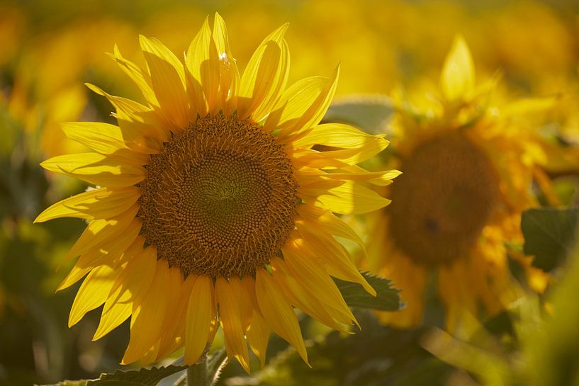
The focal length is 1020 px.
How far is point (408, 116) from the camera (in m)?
0.831
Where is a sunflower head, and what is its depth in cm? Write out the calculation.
Position in the image: (217, 201)
Edges: (146, 362), (285, 25)
Size in the image = √((285 - 146)² + (362 - 25)²) = 365 px
Actual size ≈ 22.8 cm
Depth = focal length · actual size / size in the image = 1020 · 22.8 / 365 = 63.7 cm
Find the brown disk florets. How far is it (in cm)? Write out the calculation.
Position in the image: (218, 197)
Edges: (180, 268), (259, 127)
Size in the image = √((259 - 180)² + (268 - 127)²) = 162 px
Actual size ≈ 10.4 cm
Depth = focal length · actual size / size in the image = 1020 · 10.4 / 162 = 65.5 cm
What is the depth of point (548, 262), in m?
0.711
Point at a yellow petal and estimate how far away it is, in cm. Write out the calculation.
Position in the image: (93, 205)
Edges: (34, 220), (139, 195)
Size in the image = √((139 - 34)² + (220 - 195)²) = 108 px
Actual size ≈ 6.5 cm
Depth = focal length · actual size / size in the image = 1020 · 6.5 / 108 = 61.4 cm
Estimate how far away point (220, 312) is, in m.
0.631
